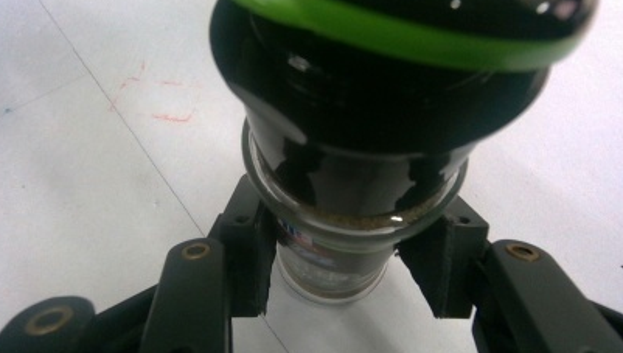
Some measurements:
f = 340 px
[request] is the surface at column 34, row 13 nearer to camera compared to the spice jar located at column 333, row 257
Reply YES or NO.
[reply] NO.
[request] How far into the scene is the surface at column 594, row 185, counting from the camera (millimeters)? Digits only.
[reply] 146
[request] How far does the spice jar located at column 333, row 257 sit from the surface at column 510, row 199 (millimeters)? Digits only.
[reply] 113
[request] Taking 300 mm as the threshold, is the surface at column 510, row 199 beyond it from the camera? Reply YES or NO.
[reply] NO.
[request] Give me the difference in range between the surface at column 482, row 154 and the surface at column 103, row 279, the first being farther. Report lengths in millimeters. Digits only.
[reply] 27
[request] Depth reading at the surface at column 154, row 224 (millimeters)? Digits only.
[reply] 137
